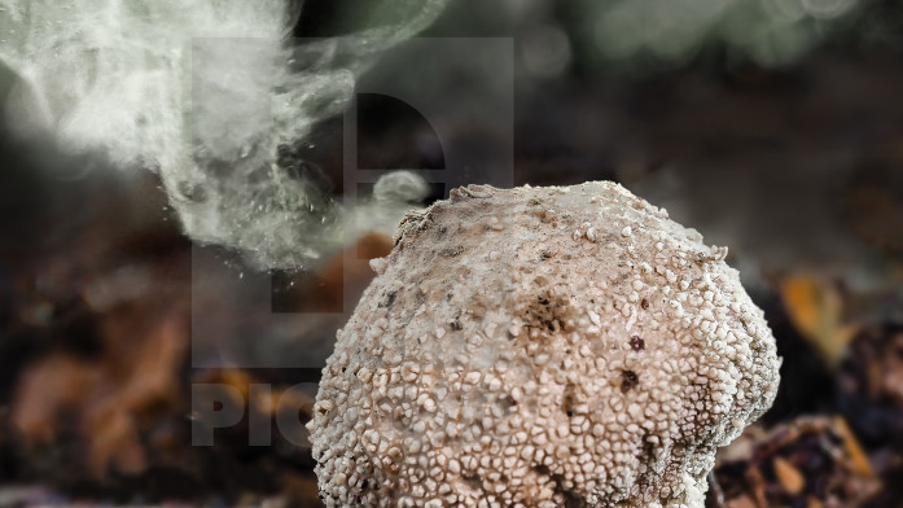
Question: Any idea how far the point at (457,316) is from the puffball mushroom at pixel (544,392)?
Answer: 1.1 cm

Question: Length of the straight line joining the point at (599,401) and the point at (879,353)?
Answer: 5.5 cm

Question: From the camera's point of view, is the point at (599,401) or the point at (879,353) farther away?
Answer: the point at (879,353)

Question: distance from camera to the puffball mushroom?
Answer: 9.0 cm

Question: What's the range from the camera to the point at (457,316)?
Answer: 9.4 cm

